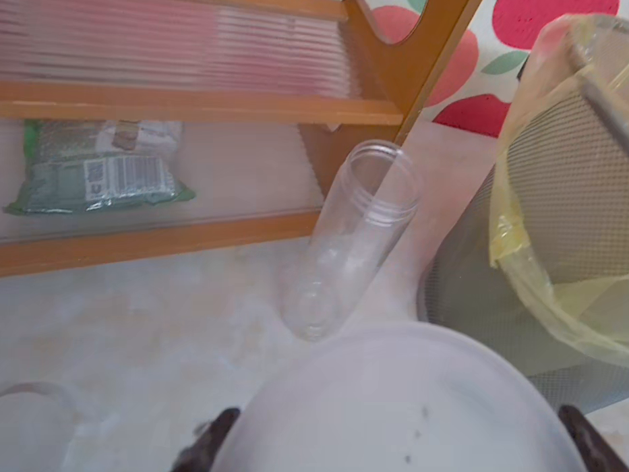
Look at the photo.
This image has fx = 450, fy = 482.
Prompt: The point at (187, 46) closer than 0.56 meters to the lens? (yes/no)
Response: yes

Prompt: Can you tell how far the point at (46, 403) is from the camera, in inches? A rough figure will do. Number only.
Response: 13

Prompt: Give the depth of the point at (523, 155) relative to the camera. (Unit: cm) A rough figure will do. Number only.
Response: 26

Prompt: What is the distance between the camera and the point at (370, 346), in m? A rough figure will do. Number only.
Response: 0.09

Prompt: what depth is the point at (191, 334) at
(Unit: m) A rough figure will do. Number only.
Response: 0.38

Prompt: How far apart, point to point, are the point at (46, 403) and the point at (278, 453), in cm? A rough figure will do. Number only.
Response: 30

